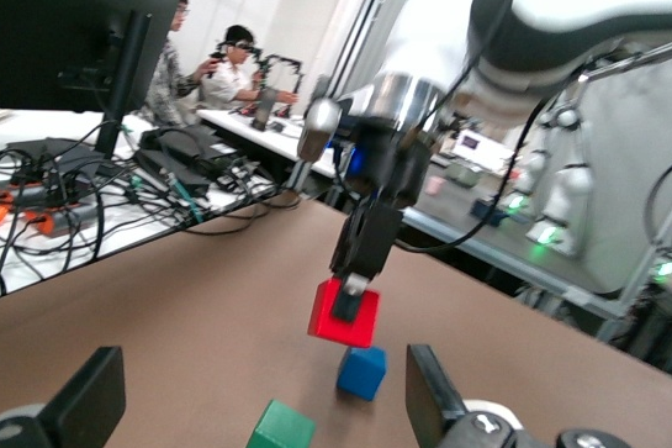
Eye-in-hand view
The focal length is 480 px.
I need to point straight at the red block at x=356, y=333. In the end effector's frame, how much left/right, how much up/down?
right by 0.070 m, then down by 0.123 m
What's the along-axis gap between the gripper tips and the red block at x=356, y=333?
0.298 m
